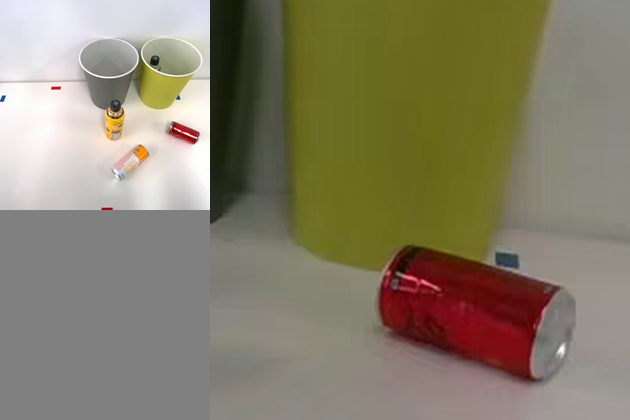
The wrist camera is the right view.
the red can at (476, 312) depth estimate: 427 millimeters
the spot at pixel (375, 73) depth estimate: 537 millimeters
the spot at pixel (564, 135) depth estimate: 720 millimeters
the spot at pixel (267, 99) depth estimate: 702 millimeters
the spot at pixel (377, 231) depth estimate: 573 millimeters
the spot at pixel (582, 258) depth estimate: 678 millimeters
